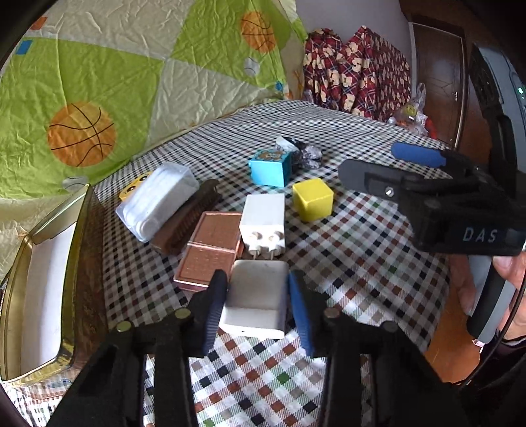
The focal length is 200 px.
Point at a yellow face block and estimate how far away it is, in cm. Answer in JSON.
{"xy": [313, 199], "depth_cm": 16.3}
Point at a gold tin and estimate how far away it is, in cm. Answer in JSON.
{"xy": [88, 230], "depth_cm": 17.4}
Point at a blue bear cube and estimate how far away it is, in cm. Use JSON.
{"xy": [271, 166], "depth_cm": 20.9}
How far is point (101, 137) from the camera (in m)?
0.299
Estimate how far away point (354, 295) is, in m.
0.119
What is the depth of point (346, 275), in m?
0.133
